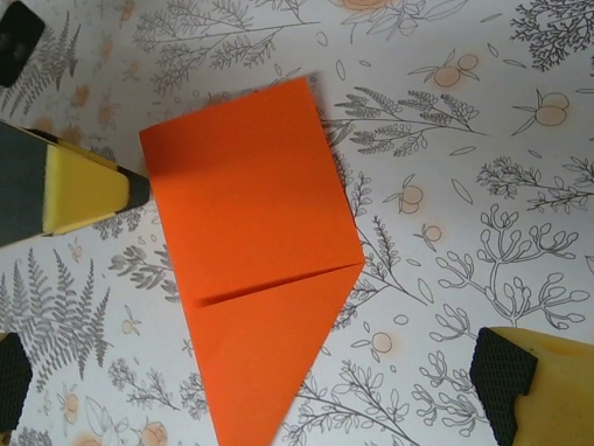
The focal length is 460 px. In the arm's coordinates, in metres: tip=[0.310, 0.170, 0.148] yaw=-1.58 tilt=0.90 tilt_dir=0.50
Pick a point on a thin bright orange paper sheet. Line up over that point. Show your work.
Thin bright orange paper sheet: pixel (264, 245)
Spot straight below the gripper: (407, 336)
Gap right in the image: about -0.066 m
Gap up in the image: about 0.046 m
Image right, in the arm's axes = (cos(yaw), sin(yaw)) = (cos(-1.58), sin(-1.58)) = (-0.009, -1.000)
Image up, in the arm's axes = (-sin(yaw), cos(yaw)) = (1.000, -0.009)
Move = gap right * image right + gap up * image up = -0.066 * (-0.009, -1.000) + 0.046 * (1.000, -0.009) = (0.047, 0.066) m
Target = tip + move = (0.310, 0.170) + (0.047, 0.066) = (0.357, 0.236) m
Distance to move = sqrt(0.047^2 + 0.066^2) = 0.081 m
Lined up already (within 0.02 m)? 0.081 >= 0.02, so no
